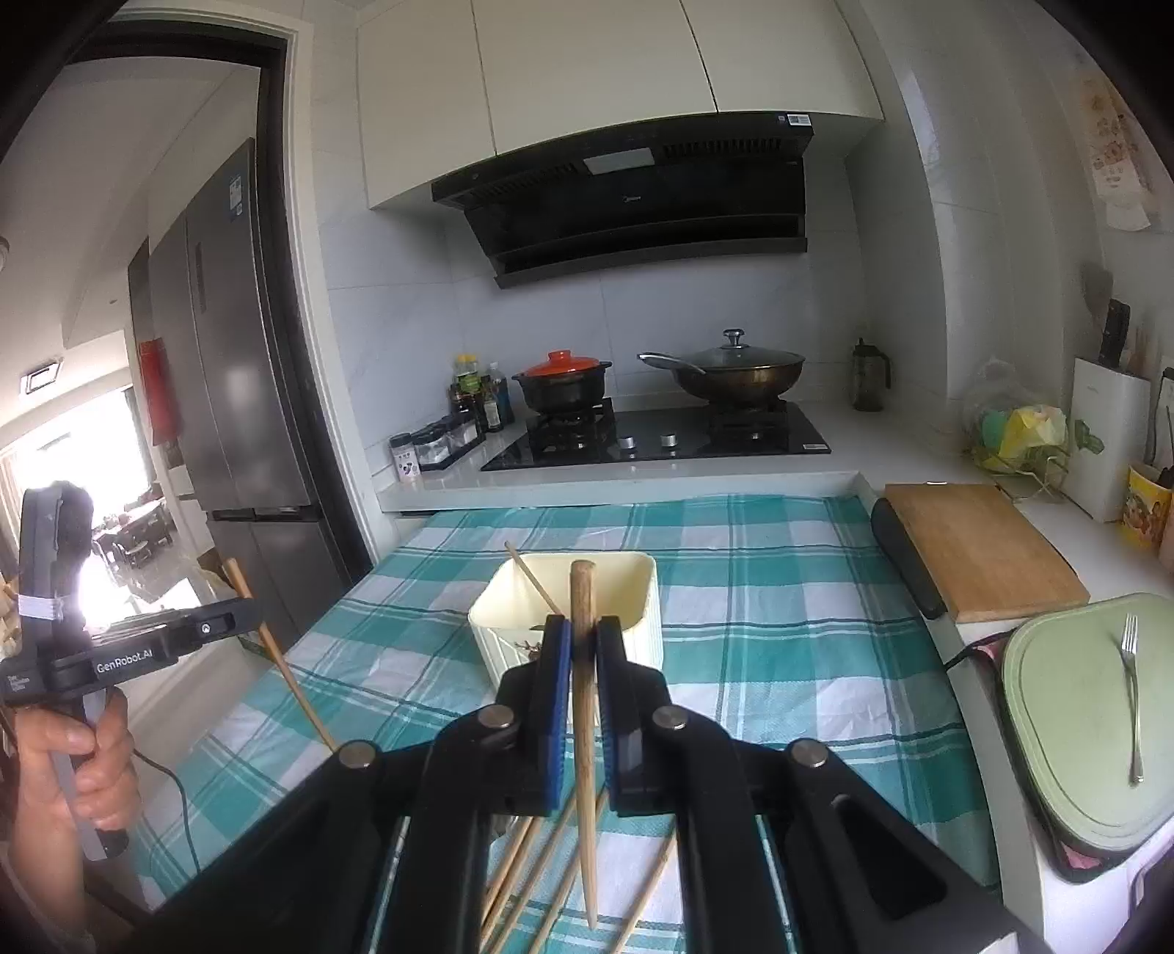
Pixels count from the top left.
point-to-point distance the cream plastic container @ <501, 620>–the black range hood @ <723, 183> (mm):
1071
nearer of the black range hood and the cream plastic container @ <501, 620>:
cream plastic container
